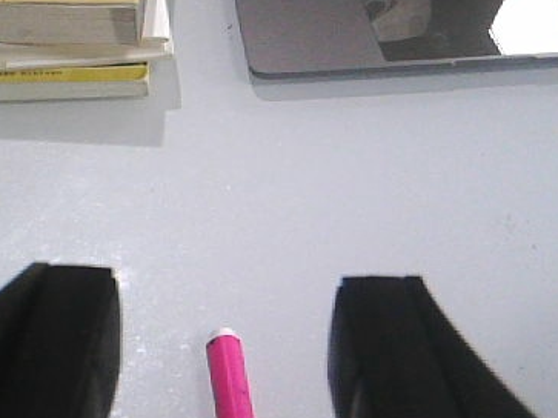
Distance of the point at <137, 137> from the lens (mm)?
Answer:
approx. 420mm
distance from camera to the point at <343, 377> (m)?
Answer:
approx. 0.107m
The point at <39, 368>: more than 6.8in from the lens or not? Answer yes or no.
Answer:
no
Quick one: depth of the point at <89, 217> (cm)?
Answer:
approx. 38.4cm
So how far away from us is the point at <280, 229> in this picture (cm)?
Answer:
approx. 39.0cm
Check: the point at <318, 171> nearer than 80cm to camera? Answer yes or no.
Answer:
yes
